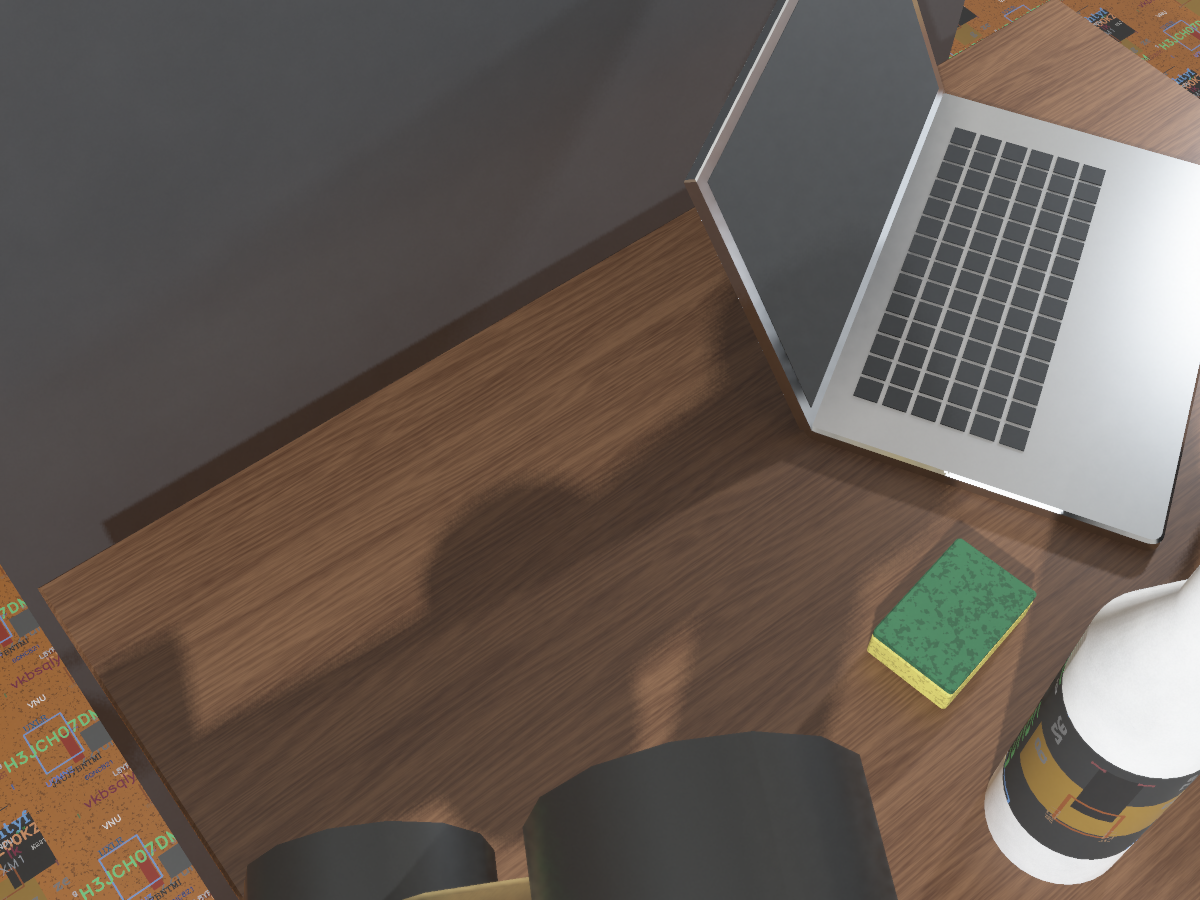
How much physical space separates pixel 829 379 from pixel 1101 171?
28.4cm

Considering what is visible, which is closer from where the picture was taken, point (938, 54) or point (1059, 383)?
point (1059, 383)

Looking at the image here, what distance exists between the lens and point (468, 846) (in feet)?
1.657

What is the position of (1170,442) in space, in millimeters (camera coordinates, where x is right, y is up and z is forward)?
(358, 5, 925)

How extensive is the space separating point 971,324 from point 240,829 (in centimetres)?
55.6

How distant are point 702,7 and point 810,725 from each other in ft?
1.704

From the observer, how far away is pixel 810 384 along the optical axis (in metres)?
0.920

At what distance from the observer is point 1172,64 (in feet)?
7.977

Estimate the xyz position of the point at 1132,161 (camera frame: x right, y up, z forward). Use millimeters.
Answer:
(384, 208, 1062)

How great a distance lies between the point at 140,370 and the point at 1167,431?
2.130 feet

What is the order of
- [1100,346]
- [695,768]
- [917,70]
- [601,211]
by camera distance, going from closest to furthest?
1. [695,768]
2. [1100,346]
3. [917,70]
4. [601,211]

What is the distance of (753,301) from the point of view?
0.852m

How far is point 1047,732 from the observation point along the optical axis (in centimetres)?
69.7

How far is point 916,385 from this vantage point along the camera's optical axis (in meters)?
0.945

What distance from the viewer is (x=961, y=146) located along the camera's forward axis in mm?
1067

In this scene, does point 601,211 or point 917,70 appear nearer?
point 917,70

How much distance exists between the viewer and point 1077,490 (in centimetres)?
90.3
